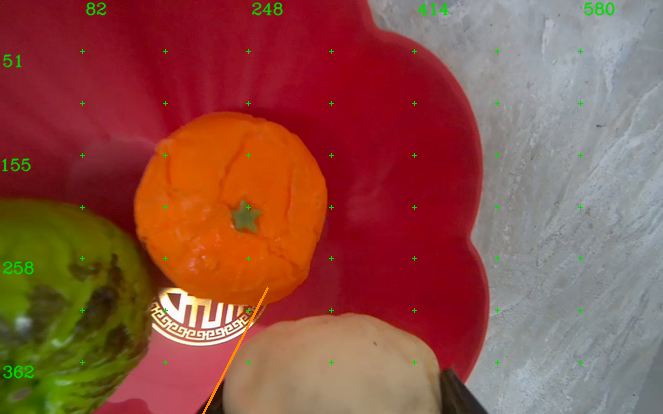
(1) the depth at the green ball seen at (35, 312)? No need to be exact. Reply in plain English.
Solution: It's roughly 75 millimeters from the lens.
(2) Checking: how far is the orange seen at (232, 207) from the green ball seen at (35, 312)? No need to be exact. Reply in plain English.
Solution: 53 millimeters or so.
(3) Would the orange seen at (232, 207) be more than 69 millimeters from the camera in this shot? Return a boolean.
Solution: true
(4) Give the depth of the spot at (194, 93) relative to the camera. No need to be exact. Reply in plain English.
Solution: Estimated at 119 millimeters.
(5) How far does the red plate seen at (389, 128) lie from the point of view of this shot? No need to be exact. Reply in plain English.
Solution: I'd estimate 126 millimeters.
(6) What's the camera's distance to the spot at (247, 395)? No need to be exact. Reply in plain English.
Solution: Its depth is about 66 millimeters.
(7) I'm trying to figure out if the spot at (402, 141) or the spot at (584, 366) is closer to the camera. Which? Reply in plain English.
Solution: The closer one is the spot at (402, 141).
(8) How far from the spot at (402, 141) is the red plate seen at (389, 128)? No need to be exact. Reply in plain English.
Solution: Just about 8 millimeters.
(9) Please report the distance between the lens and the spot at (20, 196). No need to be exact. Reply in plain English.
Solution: I'd estimate 111 millimeters.
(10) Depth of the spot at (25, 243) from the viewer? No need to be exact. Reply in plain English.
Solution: It's 79 millimeters away.
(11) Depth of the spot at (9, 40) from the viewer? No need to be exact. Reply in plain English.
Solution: Maybe 93 millimeters.
